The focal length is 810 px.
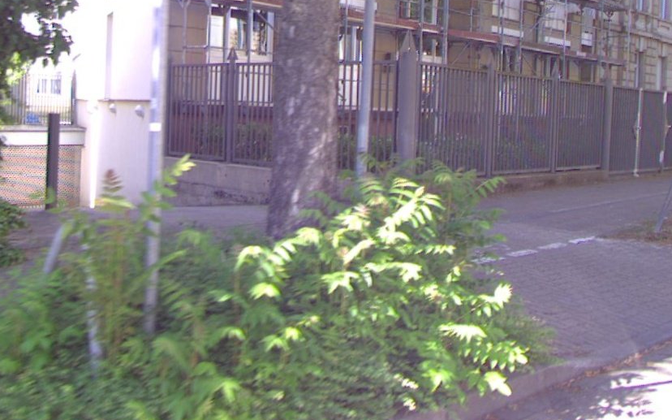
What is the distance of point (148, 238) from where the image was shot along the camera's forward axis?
7781 mm

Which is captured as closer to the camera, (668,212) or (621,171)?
(668,212)

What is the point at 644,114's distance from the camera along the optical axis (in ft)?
62.8

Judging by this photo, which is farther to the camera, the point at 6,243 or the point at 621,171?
the point at 621,171

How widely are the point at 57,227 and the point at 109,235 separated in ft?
2.64

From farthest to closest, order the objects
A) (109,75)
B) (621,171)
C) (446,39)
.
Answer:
1. (109,75)
2. (446,39)
3. (621,171)

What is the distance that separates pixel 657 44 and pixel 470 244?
3093cm

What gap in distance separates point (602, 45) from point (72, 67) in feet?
66.5

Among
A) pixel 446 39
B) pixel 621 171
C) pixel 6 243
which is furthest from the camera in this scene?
pixel 446 39

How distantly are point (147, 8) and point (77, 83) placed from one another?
14.0 meters

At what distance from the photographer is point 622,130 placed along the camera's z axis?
60.0ft

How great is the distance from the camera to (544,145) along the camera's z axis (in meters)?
15.7

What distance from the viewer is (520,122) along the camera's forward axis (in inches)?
576

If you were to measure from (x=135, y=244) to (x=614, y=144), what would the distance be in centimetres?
1304

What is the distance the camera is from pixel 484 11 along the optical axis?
24700mm

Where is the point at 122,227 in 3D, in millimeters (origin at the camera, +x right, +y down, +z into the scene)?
(-2255, 185, 8357)

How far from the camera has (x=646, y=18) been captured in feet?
115

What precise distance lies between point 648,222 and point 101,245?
286 inches

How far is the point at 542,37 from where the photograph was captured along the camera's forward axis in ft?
91.9

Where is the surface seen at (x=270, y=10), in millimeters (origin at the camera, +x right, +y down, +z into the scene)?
(-1479, -4341, 17834)

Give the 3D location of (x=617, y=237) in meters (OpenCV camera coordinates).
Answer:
(3.29, 0.28, 10.15)

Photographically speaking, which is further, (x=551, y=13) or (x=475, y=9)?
(x=551, y=13)

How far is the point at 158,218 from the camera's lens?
912 centimetres
